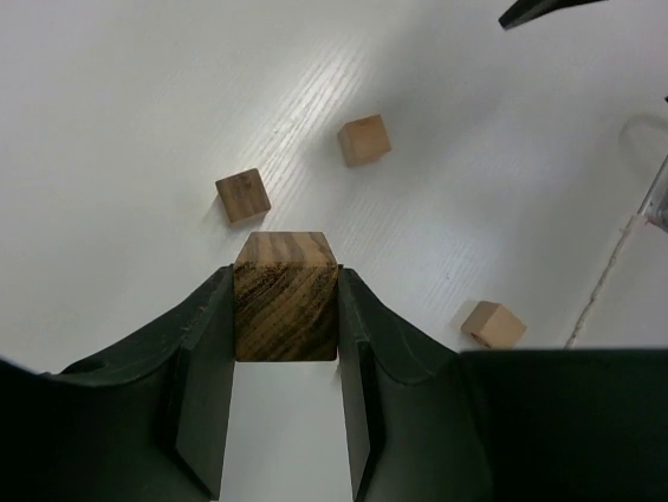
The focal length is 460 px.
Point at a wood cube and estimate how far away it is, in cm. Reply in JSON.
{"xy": [363, 137], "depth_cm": 35.3}
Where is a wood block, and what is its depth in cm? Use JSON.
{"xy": [284, 270], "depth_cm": 13.1}
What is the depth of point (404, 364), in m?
0.07
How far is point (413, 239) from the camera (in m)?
0.38
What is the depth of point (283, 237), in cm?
17.3
